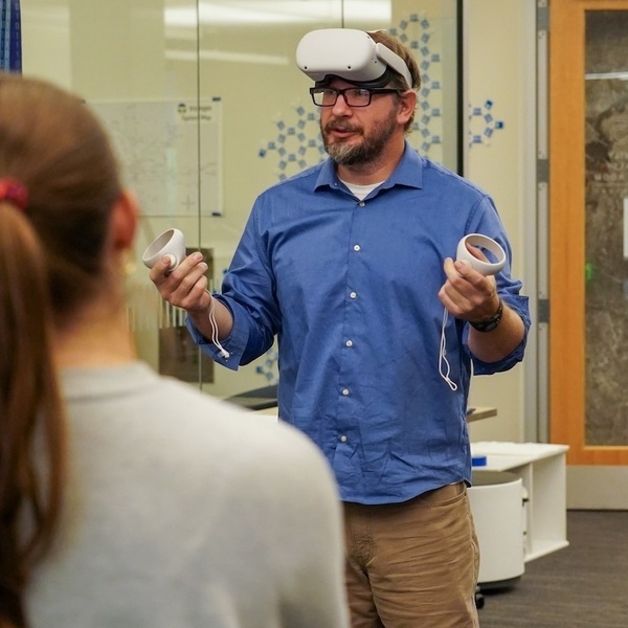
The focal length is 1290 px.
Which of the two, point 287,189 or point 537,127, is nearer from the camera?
point 287,189

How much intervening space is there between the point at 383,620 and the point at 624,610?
2373mm

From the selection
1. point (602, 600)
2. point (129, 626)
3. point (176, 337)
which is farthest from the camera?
point (602, 600)

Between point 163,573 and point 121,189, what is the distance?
284 mm

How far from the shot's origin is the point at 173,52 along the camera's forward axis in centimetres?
386

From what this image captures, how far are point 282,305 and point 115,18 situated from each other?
1.37 metres

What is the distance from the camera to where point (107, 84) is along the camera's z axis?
347 cm

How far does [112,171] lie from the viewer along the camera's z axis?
95 cm

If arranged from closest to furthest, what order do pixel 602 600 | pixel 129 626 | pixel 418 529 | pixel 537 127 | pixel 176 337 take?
pixel 129 626 → pixel 418 529 → pixel 176 337 → pixel 602 600 → pixel 537 127

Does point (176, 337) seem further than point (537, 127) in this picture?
No

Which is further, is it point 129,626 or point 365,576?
point 365,576

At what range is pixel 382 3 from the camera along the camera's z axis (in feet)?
17.2

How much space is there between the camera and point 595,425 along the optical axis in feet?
21.0

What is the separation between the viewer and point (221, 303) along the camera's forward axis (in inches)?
99.0

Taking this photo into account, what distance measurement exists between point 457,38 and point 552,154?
91 cm

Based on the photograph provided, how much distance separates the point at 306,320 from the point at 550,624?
231 cm

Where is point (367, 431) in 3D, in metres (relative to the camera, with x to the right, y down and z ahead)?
(0.10, 0.22, 2.40)

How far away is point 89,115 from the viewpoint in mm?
947

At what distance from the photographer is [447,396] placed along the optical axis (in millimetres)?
2453

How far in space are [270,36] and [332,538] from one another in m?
3.68

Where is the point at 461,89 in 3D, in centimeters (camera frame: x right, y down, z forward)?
(65, -99, 567)

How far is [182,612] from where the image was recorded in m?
0.92

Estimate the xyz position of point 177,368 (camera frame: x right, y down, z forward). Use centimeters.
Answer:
(-41, 17, 390)
